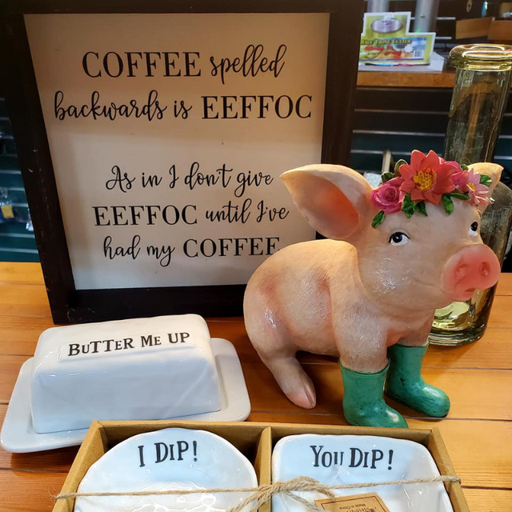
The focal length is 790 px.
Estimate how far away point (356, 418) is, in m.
0.724
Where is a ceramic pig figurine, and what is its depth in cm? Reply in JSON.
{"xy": [374, 281], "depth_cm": 65.9}
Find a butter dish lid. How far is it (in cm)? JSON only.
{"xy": [122, 338], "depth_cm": 73.4}
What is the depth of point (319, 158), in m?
0.836
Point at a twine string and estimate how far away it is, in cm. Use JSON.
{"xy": [273, 491], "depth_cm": 62.8}
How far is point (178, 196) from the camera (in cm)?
84.7
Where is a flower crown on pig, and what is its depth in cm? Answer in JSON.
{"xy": [426, 186], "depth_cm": 63.1}
